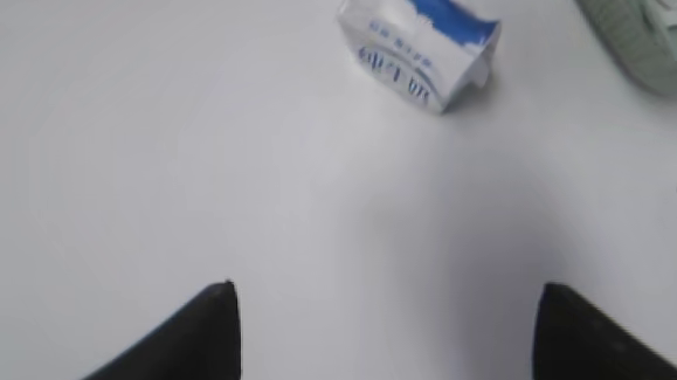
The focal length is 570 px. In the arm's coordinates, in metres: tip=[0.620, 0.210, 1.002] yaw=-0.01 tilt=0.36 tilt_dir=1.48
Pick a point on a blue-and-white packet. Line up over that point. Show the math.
Blue-and-white packet: pixel (418, 32)
Spot straight below the gripper: (368, 219)
Error right in the image ~ 0.019 m
Error up in the image ~ 0.090 m
Image right, in the arm's axes = (cos(yaw), sin(yaw)) = (cos(-0.01), sin(-0.01)) = (1.000, -0.010)
Image up, in the arm's axes = (-sin(yaw), cos(yaw)) = (0.010, 1.000)
Move = error right * image right + error up * image up = 0.019 * (1.000, -0.010) + 0.090 * (0.010, 1.000) = (0.020, 0.090) m
Target = tip + move = (0.620, 0.210) + (0.020, 0.090) = (0.640, 0.300) m
Length of the move = sqrt(0.020**2 + 0.090**2) = 0.092 m
Lined up before moving (within 0.02 m)? 0.092 >= 0.02, so no
